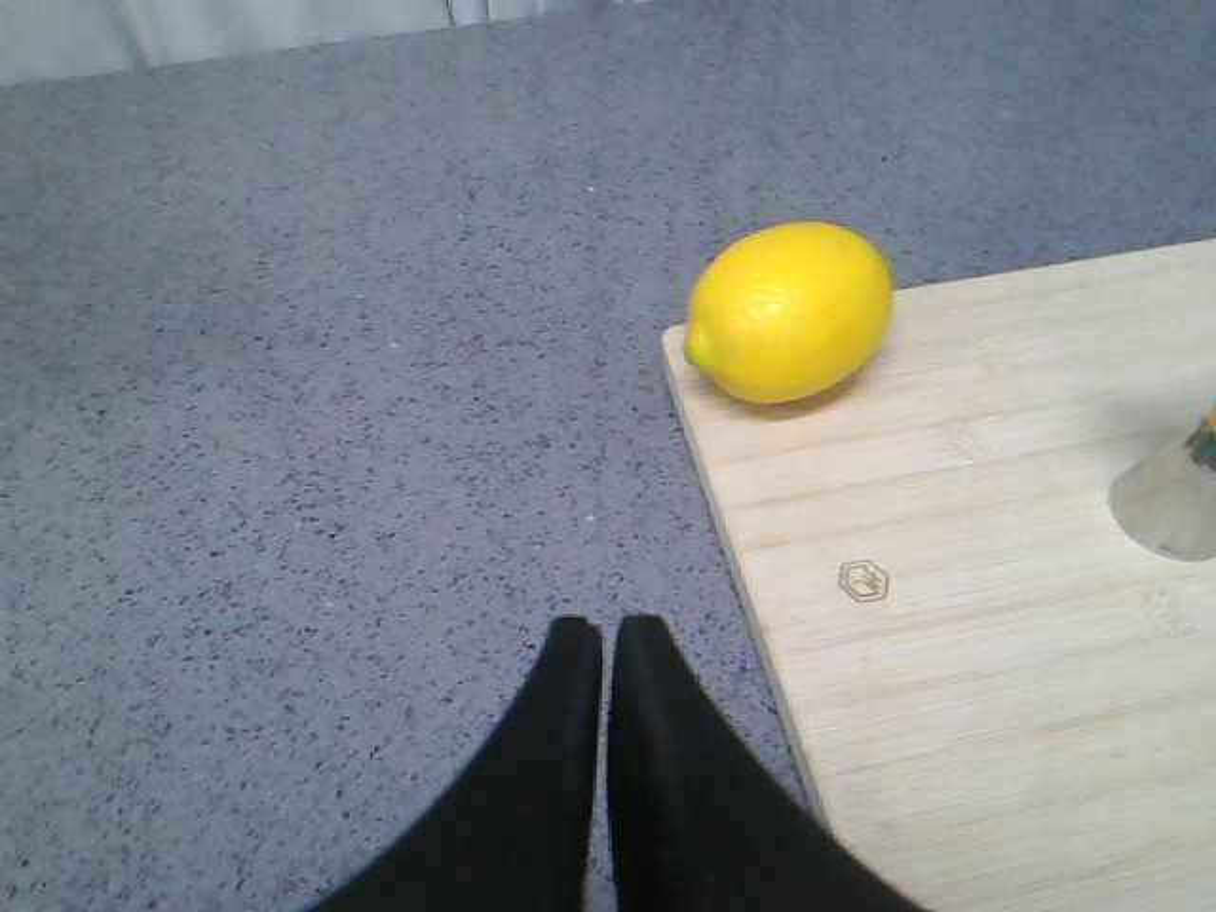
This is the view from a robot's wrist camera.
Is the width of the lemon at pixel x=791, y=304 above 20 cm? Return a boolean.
False
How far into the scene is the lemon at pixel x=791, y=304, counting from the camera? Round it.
Relative to the camera, the lemon at pixel x=791, y=304 sits at a depth of 34 cm.
